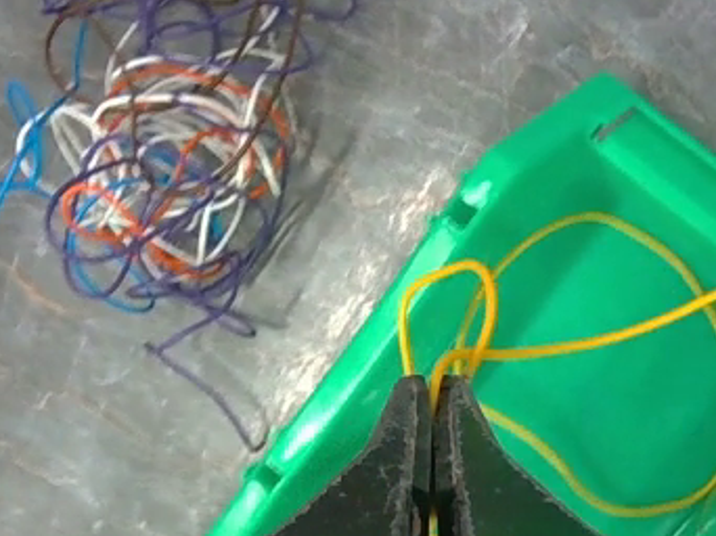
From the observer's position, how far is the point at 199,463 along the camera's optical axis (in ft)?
1.050

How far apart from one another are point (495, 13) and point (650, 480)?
16.7 centimetres

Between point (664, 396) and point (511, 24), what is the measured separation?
0.136m

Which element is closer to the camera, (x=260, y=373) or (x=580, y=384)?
(x=580, y=384)

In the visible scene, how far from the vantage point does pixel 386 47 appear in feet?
0.967

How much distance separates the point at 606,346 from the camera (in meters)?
0.265

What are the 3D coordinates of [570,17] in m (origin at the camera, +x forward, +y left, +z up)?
(0.273, -0.072, 0.084)

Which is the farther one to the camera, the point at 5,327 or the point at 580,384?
the point at 5,327

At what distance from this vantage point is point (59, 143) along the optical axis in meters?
0.341

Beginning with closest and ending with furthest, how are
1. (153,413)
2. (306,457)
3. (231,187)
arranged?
(306,457), (231,187), (153,413)

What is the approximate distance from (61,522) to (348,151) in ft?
0.626

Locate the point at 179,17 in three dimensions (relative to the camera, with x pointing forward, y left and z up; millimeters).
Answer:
(323, 67, 95)

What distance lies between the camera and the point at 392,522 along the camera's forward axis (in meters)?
0.085

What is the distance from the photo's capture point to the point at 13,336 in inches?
13.71

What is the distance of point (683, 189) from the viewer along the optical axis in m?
0.220

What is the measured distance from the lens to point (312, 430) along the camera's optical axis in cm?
21.9

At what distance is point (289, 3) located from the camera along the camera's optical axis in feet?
1.008

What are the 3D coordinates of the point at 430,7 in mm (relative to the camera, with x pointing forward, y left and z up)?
(289, -26, 91)

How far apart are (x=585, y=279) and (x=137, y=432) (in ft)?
0.602

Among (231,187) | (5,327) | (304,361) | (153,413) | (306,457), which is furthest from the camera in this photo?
(5,327)

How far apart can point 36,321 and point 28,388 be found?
2.8 cm

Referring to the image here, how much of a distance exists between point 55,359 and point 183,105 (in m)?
0.121
